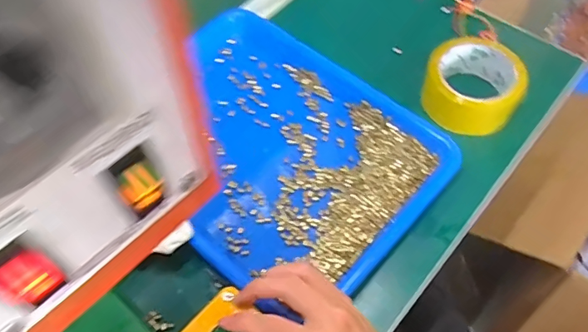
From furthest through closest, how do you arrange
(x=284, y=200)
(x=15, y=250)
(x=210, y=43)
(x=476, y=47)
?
(x=210, y=43) → (x=476, y=47) → (x=284, y=200) → (x=15, y=250)

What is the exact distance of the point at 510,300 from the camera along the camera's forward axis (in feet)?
3.33

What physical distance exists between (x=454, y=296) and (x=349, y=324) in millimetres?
812

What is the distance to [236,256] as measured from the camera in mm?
454

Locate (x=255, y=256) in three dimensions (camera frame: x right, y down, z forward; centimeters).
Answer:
(-3.7, 8.7, 45.2)

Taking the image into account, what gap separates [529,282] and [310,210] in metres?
0.71

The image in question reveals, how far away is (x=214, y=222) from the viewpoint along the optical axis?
471 millimetres

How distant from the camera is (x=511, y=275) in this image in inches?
39.64

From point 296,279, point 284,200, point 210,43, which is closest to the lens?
point 296,279

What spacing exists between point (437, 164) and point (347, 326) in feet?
0.69

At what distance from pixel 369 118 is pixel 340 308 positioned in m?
0.23

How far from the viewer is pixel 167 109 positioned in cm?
12.5

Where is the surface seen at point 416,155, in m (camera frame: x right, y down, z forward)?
(0.129, -0.011, 0.498)

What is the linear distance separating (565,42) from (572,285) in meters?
0.59

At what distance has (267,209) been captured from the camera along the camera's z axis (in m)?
0.47

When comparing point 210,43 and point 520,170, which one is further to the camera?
point 520,170

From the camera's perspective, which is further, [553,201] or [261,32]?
[553,201]

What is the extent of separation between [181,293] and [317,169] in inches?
7.23

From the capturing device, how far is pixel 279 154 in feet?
1.67

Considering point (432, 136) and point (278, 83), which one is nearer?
point (432, 136)

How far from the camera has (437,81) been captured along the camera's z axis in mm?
494

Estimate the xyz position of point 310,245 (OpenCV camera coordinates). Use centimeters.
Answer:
(1.6, 7.7, 45.2)

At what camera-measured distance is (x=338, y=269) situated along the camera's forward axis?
1.431 ft
